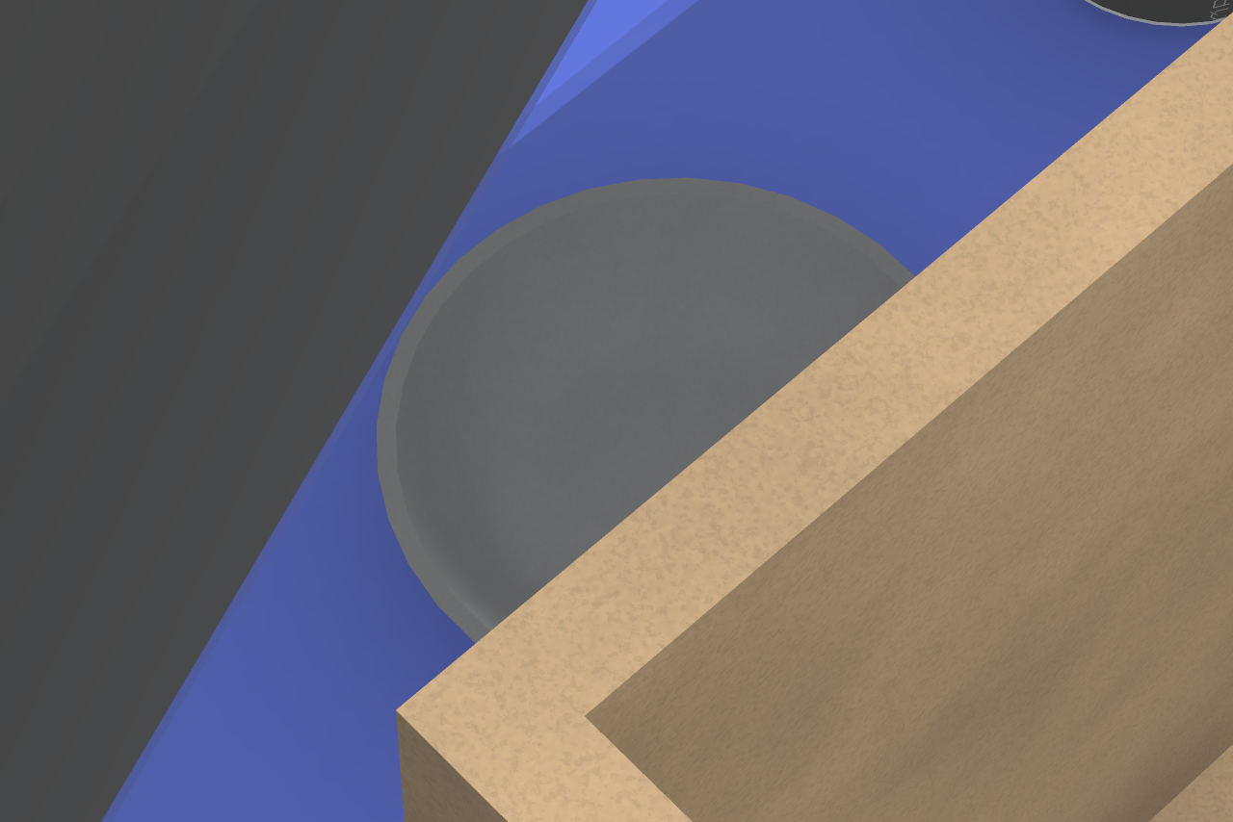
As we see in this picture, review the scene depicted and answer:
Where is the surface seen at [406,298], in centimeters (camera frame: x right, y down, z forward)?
(-7.0, -3.7, 137.7)

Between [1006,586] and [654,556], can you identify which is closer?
[654,556]

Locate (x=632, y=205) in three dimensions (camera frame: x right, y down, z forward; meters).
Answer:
(0.003, -0.032, 0.653)

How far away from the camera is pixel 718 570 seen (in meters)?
0.398

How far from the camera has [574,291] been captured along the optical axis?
656 millimetres

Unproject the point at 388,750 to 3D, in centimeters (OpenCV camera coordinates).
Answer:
(-3.5, 5.2, 62.9)

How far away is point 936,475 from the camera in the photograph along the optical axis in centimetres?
42.1

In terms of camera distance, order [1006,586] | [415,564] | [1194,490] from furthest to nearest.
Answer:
[415,564]
[1194,490]
[1006,586]

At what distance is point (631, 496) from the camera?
646 millimetres

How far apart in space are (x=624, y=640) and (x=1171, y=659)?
179 mm

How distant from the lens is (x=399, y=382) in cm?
63.5

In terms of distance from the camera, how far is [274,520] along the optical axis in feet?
4.383

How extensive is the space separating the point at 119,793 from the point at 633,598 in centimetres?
24.5

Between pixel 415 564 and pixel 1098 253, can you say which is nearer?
pixel 1098 253

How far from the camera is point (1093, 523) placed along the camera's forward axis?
479mm

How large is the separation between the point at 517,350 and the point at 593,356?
1.3 cm

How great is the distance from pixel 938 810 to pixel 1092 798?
0.220ft

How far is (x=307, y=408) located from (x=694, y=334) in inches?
26.39

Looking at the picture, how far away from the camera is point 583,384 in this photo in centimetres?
65.5

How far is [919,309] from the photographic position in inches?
16.25

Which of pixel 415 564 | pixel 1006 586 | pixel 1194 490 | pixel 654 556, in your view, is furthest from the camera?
pixel 415 564

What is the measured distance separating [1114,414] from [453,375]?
8.18 inches
